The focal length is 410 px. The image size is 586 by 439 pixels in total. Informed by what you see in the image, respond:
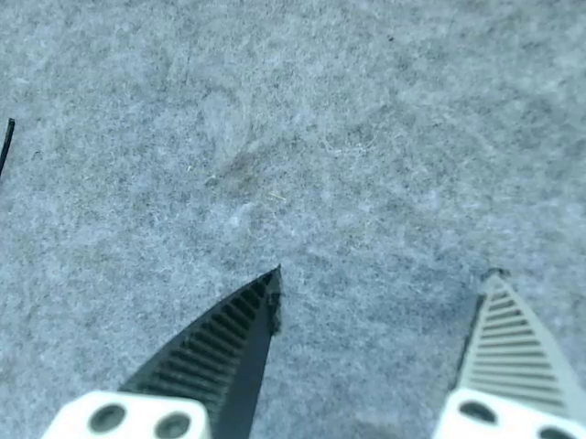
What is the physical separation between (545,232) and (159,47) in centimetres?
15.0

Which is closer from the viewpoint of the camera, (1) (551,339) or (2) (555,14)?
(1) (551,339)

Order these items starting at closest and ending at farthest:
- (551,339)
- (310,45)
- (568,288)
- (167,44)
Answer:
(551,339), (568,288), (310,45), (167,44)

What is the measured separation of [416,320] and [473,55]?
0.270 feet

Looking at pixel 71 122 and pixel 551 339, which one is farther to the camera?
pixel 71 122

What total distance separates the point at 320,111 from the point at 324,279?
5.7 cm

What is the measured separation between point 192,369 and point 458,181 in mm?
91

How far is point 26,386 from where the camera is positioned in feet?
0.571

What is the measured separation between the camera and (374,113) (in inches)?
5.27

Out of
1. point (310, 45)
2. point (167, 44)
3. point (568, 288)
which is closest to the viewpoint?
point (568, 288)

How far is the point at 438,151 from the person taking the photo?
0.127 meters

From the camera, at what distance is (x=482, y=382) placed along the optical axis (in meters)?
0.083

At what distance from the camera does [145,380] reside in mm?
85

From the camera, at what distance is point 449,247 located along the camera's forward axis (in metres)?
0.124

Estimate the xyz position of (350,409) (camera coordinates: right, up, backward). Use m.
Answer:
(0.018, -0.060, -0.130)

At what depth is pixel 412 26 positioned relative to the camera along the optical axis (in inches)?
5.20

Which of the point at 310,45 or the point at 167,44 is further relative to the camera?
the point at 167,44

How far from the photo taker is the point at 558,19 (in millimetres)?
119

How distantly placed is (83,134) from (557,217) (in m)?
0.175

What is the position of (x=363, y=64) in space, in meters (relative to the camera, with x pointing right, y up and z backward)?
(0.024, 0.051, -0.136)

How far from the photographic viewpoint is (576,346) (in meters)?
0.112

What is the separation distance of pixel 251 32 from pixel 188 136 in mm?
45

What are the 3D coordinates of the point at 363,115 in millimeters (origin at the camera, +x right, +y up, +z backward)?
(23, 34, -135)
